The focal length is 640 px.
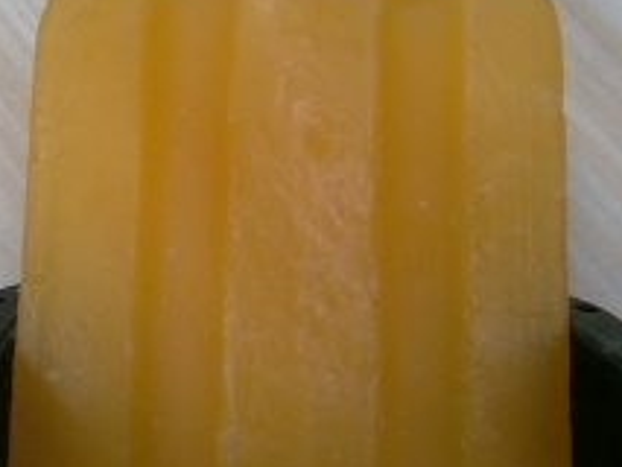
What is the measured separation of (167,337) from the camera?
0.070m

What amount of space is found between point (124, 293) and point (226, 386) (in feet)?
0.051

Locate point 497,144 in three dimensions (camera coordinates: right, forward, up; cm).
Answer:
(2.2, 8.0, 1.0)

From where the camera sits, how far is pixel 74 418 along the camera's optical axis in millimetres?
67

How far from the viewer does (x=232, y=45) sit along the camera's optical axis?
0.076 metres

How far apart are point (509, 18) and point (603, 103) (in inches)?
2.17

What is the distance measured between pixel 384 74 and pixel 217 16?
0.021 meters

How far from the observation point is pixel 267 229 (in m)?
0.073

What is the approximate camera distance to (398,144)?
3.06 inches

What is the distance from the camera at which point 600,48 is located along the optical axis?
13.1 cm

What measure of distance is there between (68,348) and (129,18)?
40mm

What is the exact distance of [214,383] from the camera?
70 millimetres

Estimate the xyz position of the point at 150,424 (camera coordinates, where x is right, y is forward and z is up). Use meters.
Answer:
(-0.018, 0.069, -0.022)

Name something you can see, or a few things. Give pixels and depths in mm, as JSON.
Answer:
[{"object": "block", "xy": [290, 305], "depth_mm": 72}]

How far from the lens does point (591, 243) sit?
0.409 ft
